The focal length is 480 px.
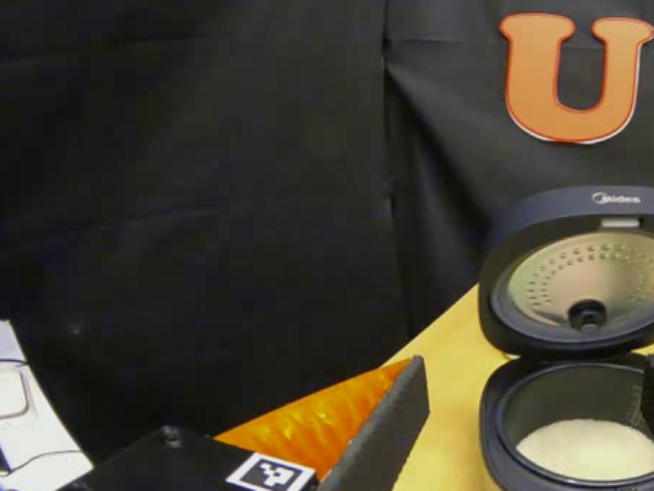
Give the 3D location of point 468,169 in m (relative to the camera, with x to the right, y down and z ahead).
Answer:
(0.312, -0.191, 0.984)

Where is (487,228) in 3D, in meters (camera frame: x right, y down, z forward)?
(0.364, -0.044, 1.013)

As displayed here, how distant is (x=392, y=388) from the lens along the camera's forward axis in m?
0.137

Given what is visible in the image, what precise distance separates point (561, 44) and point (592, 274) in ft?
2.236

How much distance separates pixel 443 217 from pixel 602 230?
0.778 metres

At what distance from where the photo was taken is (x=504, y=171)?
94.0 cm

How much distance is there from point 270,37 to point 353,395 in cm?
88.1

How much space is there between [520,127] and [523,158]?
7.6 centimetres

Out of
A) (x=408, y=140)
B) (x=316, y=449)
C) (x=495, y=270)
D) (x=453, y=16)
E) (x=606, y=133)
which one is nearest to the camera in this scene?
(x=316, y=449)

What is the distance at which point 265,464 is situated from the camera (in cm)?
9.3

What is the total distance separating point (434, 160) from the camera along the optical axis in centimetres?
105.1

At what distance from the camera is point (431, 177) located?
1062mm

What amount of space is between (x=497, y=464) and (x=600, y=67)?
840mm

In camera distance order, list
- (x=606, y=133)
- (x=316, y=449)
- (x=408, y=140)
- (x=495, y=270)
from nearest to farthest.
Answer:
1. (x=316, y=449)
2. (x=495, y=270)
3. (x=606, y=133)
4. (x=408, y=140)

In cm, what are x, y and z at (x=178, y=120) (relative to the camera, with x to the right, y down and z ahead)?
(-29.9, -23.4, 82.5)

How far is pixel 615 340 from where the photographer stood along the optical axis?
428 millimetres

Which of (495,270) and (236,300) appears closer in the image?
(495,270)

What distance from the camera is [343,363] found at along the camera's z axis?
1184 mm

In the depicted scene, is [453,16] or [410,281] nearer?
[453,16]

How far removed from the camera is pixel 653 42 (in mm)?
653

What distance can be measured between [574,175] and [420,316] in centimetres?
62.2

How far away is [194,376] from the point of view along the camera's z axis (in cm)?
97.9

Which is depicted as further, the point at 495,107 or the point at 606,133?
the point at 495,107
